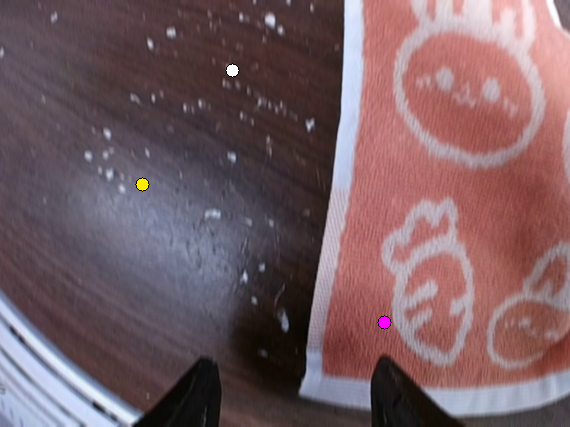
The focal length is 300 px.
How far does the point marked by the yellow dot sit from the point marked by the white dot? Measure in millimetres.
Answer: Somewhere around 54 millimeters.
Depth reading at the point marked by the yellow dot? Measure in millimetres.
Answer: Estimated at 105 millimeters.
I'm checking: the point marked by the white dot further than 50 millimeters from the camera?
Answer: yes
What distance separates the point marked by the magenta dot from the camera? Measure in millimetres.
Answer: Maybe 102 millimeters.
